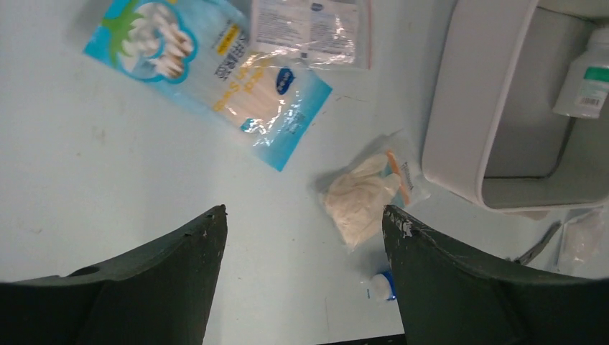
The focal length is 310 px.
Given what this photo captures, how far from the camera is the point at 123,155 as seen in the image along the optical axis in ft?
0.822

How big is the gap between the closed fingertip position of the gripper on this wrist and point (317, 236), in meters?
0.201

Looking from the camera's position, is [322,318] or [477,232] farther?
[477,232]

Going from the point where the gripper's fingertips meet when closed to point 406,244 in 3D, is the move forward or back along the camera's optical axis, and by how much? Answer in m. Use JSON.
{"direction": "back", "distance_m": 0.036}

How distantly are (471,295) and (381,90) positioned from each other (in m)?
0.273

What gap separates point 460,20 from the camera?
307 mm

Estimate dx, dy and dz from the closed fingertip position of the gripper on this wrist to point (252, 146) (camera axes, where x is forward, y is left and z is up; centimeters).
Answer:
(13.5, 4.8, 4.3)

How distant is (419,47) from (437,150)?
109 millimetres

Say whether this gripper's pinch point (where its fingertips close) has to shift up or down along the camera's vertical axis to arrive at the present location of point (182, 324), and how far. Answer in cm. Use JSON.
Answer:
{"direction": "down", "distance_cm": 2.9}

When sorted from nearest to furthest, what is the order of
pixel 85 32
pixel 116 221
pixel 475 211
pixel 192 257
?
pixel 192 257 → pixel 85 32 → pixel 116 221 → pixel 475 211

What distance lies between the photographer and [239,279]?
0.326 meters

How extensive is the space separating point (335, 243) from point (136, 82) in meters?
0.253

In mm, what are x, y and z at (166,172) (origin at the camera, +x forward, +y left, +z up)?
(266, 121, 0)

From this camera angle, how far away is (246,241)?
315 millimetres

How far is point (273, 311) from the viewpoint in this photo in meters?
0.355

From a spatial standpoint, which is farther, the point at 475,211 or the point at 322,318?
the point at 475,211

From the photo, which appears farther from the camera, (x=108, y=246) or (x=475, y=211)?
(x=475, y=211)

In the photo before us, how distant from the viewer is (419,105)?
337 millimetres

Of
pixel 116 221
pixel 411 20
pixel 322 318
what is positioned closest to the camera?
pixel 116 221

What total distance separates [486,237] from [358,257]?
21.6 centimetres

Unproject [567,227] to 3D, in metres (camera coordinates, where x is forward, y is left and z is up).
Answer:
(0.513, -0.438, -0.091)

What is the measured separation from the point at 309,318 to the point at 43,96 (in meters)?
0.342

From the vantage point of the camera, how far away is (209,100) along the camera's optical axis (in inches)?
9.87

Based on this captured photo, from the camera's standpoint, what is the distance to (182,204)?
0.917 ft

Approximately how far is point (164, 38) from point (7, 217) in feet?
0.603

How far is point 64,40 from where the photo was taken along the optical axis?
0.215m

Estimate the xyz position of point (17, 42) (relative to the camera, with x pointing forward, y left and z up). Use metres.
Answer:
(0.207, 0.195, 0.088)
